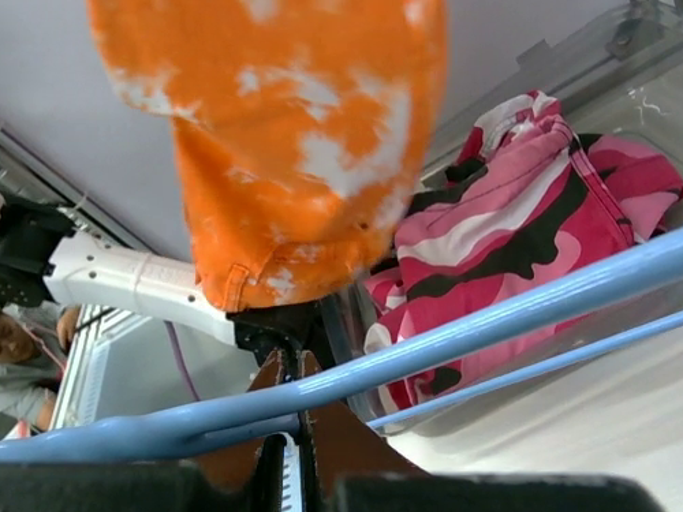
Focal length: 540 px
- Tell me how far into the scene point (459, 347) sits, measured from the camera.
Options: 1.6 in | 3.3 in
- 3.3 in
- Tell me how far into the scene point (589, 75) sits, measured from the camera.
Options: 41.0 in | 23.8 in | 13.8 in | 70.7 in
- 23.8 in
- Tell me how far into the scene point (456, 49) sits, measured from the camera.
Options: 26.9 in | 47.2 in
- 26.9 in
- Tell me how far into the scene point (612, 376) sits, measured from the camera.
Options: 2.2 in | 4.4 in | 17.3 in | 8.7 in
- 17.3 in
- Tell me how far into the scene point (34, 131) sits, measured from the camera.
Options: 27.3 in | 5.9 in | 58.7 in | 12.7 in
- 27.3 in
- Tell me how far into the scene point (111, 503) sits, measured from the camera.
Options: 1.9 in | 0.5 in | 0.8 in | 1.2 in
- 1.2 in
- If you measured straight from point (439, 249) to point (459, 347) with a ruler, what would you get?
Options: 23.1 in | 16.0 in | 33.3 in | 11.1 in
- 16.0 in
